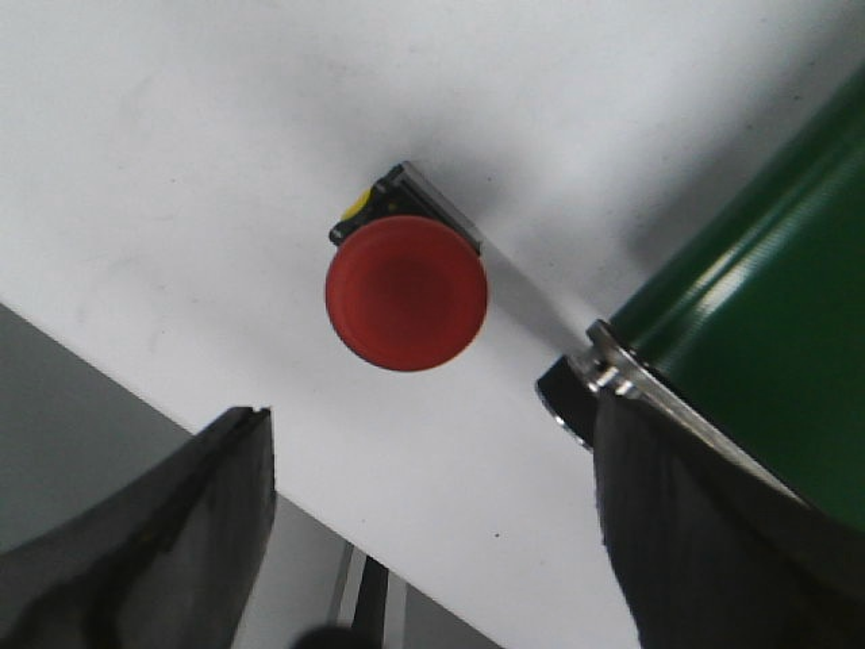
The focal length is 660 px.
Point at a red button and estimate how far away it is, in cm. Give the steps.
Pixel: (407, 280)
Edge pixels: (326, 293), (487, 293)
Span in pixels = 487 − 326 = 161 px
Actual span ≈ 3.8 cm
Depth = focal length × actual span ÷ span in pixels = 660 × 3.8 ÷ 161 = 15.6 cm
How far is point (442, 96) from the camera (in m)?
0.21
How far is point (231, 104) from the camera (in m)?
0.21
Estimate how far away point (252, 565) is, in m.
0.11
